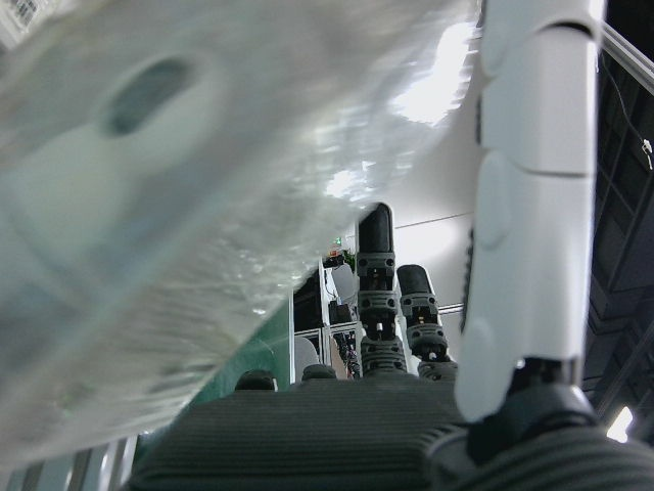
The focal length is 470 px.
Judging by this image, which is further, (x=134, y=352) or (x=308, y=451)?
(x=134, y=352)

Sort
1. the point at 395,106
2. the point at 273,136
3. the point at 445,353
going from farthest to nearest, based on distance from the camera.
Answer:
the point at 445,353 → the point at 395,106 → the point at 273,136

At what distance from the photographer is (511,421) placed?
0.224 ft

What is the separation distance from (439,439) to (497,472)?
0.013 m

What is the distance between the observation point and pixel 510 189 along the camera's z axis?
0.072 metres

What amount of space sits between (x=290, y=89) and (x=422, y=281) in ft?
0.487

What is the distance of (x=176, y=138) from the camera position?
108mm

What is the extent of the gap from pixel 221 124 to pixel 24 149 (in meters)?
0.054

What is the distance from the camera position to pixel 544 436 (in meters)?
0.065

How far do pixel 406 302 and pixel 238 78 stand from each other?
0.145m

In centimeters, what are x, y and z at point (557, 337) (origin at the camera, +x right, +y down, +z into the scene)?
(3.2, 1.2, 6.7)

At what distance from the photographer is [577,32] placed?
72 millimetres

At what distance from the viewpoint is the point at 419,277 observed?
0.235m

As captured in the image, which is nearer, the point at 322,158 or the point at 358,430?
the point at 358,430

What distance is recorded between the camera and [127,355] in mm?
131

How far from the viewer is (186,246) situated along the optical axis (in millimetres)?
108

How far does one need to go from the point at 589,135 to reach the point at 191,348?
0.403ft

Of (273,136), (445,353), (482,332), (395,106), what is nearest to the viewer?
(482,332)

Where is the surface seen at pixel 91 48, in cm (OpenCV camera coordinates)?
(-6.4, -5.4, 12.8)

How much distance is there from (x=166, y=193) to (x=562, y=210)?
0.079 meters

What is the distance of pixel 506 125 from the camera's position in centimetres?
7.4

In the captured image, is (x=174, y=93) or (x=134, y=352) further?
(x=134, y=352)

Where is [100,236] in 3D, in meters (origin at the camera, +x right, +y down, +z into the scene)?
(-0.052, -0.003, 0.108)
